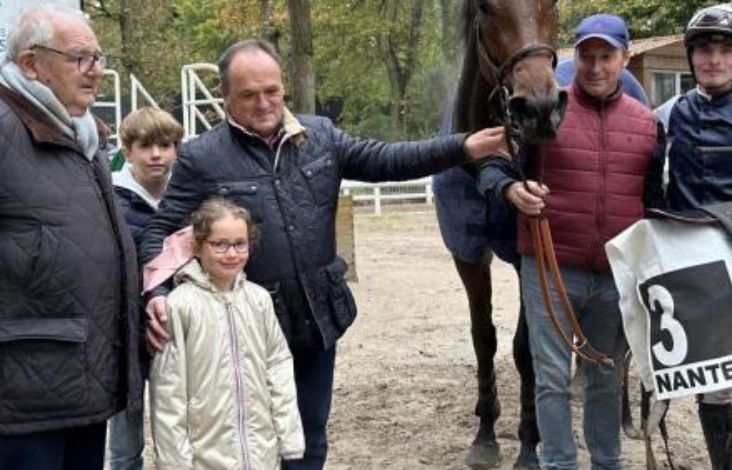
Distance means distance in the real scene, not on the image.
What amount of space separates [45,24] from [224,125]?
2.40ft

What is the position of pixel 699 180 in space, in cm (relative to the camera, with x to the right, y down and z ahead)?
(123, -20, 301)

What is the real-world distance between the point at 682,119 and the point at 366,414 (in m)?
2.76

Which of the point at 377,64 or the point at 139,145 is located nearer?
the point at 139,145

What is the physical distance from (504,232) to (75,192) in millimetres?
2016

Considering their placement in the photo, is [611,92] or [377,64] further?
[377,64]

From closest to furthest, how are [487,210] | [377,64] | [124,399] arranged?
1. [124,399]
2. [487,210]
3. [377,64]

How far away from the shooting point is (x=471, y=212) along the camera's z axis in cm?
376

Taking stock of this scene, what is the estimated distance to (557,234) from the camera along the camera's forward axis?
314 cm

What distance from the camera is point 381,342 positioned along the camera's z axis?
6.85 m

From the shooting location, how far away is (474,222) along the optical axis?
3760 mm

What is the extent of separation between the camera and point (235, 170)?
269 centimetres

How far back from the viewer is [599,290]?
126 inches

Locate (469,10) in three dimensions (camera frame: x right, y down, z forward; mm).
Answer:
(428, -927, 3410)

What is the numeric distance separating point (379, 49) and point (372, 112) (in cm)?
962

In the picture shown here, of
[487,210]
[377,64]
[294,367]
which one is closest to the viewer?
[294,367]

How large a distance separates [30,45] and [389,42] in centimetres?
2806

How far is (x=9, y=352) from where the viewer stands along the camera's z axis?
2.09 metres

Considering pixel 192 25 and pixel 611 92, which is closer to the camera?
pixel 611 92

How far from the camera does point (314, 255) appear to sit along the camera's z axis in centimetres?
272

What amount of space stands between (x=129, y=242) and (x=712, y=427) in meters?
2.29

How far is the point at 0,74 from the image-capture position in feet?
7.10

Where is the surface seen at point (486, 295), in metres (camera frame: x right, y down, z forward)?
(0.61, 0.31, 4.23)
